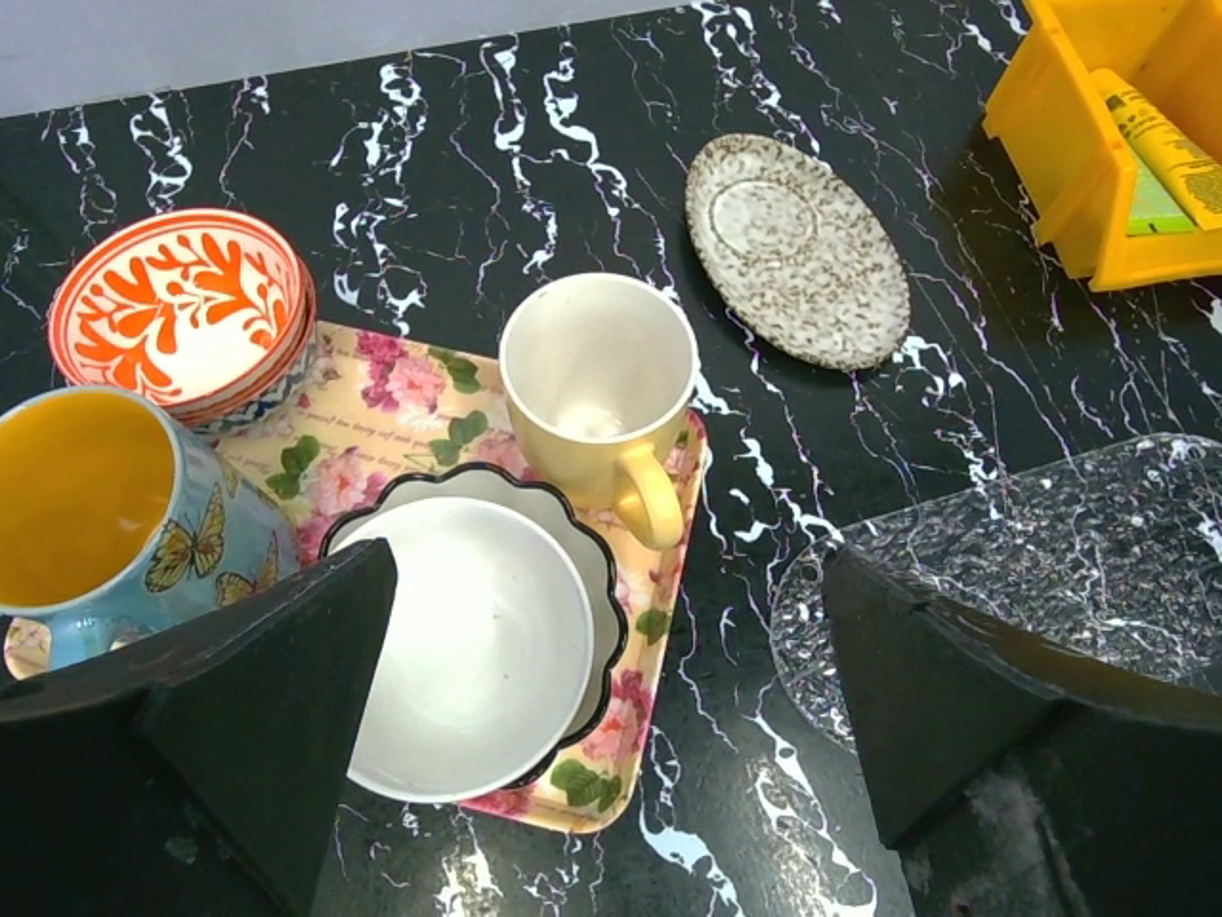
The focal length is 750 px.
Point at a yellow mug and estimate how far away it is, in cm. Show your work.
Pixel: (600, 362)
Edges: (584, 507), (607, 273)
Span in the image = sqrt((607 - 584)**2 + (507 - 273)**2) = 235 px
Actual span ~ 10.3 cm
Distance from the camera = focal length * actual span / span in the image = 750 * 10.3 / 235 = 32.9 cm
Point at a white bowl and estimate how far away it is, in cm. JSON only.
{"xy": [482, 677], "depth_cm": 33.2}
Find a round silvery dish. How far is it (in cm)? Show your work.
Pixel: (795, 253)
Edges: (696, 154), (892, 350)
Span in the image = sqrt((892 - 696)**2 + (350 - 154)**2) = 277 px
Actual span ~ 17.1 cm
Distance from the camera = focal length * actual span / span in the image = 750 * 17.1 / 277 = 46.3 cm
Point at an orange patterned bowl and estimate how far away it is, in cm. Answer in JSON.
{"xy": [180, 310], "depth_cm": 38.8}
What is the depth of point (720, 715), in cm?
34.7
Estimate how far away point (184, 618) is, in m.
0.283
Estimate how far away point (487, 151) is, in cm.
48.3
